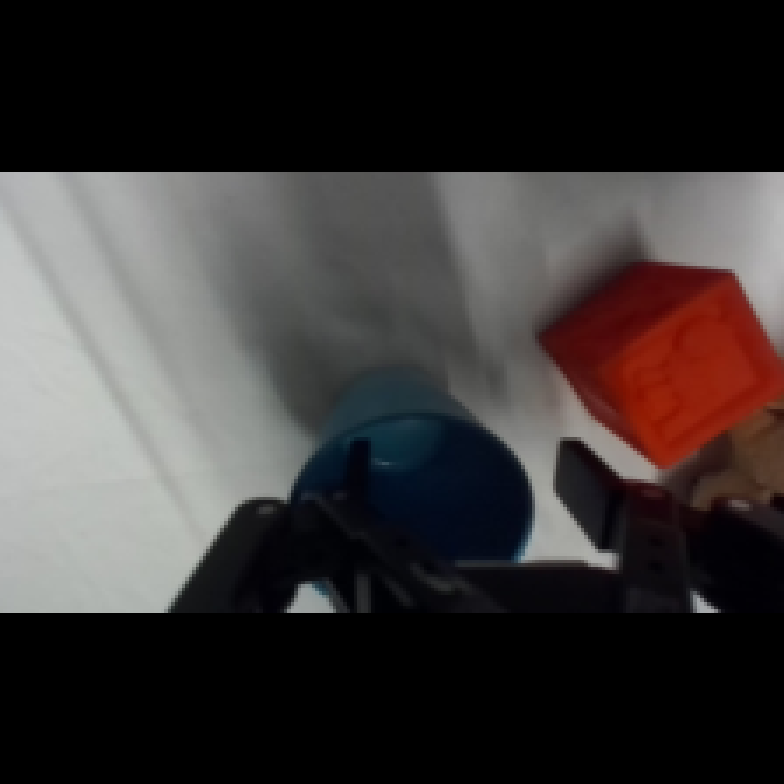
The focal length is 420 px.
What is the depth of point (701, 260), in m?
0.19
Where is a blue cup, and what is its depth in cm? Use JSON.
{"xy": [435, 474], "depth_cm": 18.6}
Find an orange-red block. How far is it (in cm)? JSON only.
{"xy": [666, 358], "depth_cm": 15.1}
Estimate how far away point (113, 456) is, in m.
0.21
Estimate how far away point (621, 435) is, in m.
0.18
